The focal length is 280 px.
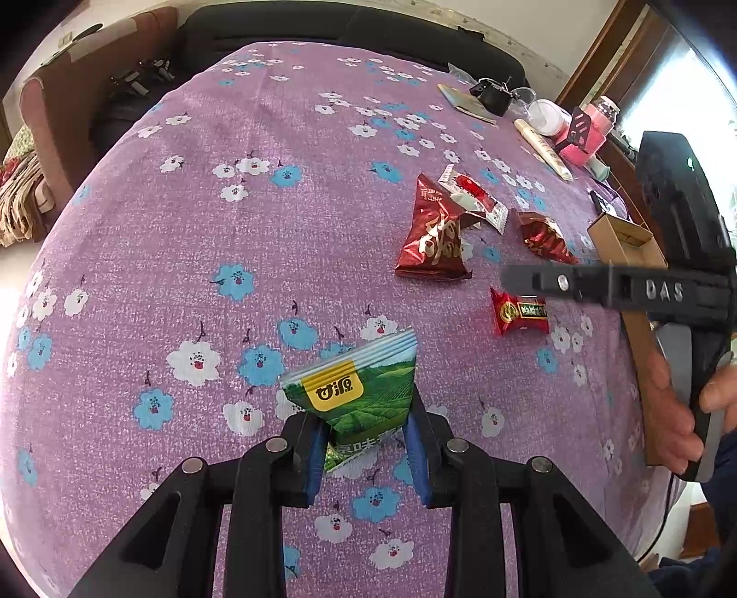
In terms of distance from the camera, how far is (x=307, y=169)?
19.1 centimetres

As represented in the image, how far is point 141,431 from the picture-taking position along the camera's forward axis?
0.316 ft

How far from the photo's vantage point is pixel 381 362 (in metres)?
0.102

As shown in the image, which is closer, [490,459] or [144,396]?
[490,459]

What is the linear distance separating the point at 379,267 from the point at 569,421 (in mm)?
178

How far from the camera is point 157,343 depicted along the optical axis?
116 millimetres

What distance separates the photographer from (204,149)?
178mm

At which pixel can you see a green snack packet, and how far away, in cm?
(357,396), 9.5 cm

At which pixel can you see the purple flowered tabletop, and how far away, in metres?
(194, 239), 0.145 metres

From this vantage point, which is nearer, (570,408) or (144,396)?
(144,396)

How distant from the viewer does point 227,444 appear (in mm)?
108

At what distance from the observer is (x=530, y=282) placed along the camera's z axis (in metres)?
0.136

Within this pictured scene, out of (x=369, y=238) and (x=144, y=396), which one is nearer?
(x=144, y=396)

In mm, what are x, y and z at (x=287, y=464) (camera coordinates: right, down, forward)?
(-23, 43, 73)

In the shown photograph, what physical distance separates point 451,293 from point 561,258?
12.7cm

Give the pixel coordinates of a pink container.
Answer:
(594, 134)

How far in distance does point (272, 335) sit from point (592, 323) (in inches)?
10.85

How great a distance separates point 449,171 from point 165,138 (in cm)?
26.3

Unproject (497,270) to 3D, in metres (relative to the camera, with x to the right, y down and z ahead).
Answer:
(0.102, -0.036, 0.197)

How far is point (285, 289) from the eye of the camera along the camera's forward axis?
5.83 inches
